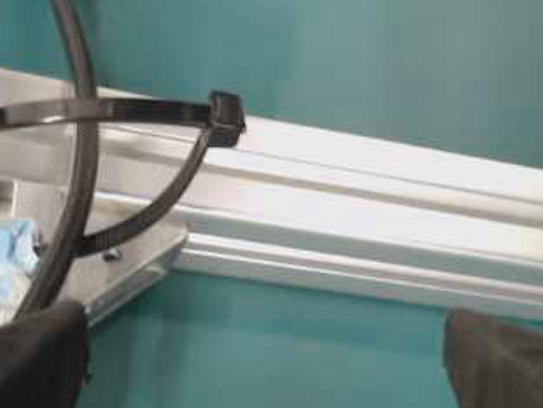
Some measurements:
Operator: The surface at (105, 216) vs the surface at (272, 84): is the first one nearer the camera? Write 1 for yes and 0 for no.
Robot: 1
